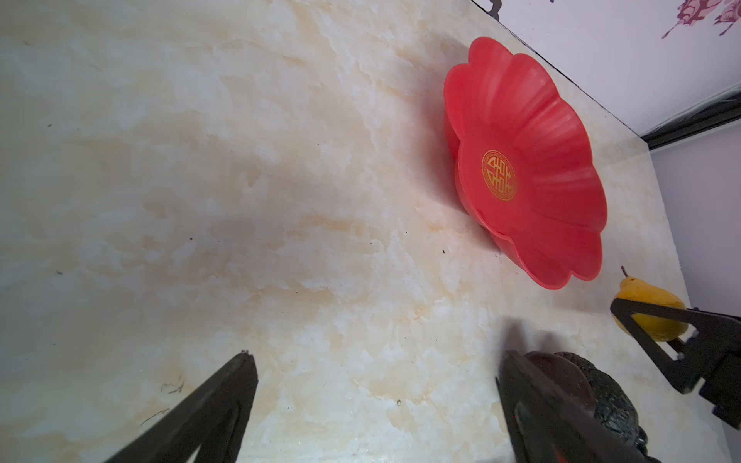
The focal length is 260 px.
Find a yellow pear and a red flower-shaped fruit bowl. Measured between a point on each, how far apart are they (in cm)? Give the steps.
Yellow pear: at (665, 330), depth: about 24.9 cm
Red flower-shaped fruit bowl: at (528, 185), depth: about 32.7 cm
Offset across the image: about 16.4 cm
Depth offset = 32.7 - 24.9 = 7.8 cm
Distance = sqrt(offset across the image^2 + depth offset^2) = sqrt(16.4^2 + 7.8^2) = 18.2 cm
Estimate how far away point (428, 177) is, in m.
0.25
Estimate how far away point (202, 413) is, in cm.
6.9
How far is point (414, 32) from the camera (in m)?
0.29
